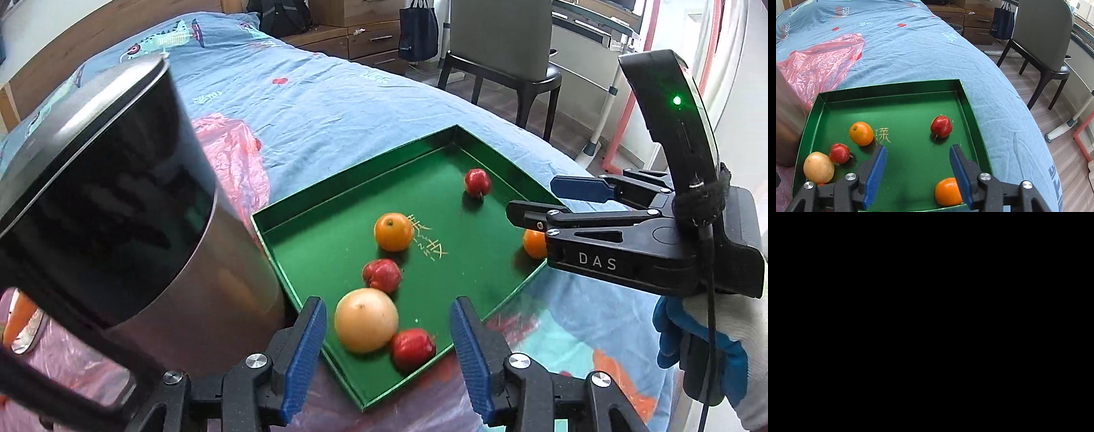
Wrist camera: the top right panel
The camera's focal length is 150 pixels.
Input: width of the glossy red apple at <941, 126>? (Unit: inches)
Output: Around 1.3 inches, I'd say.
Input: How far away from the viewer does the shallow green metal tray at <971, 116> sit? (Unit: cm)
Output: It's about 23.6 centimeters away.
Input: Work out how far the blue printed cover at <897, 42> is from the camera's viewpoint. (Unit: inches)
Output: Maybe 17.9 inches.
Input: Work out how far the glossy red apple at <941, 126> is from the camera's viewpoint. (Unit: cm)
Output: About 22.1 centimeters.
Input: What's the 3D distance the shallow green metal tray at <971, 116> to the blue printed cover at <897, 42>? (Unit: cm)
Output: Estimated: 35.3 centimeters.
